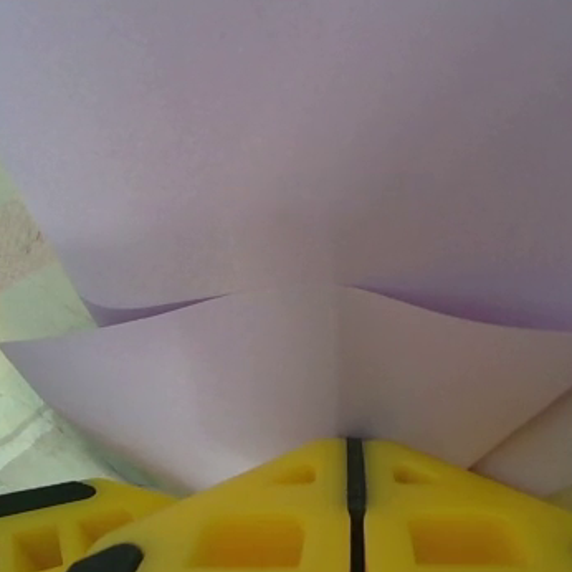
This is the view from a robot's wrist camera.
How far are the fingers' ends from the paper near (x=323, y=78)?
approximately 5.7 centimeters
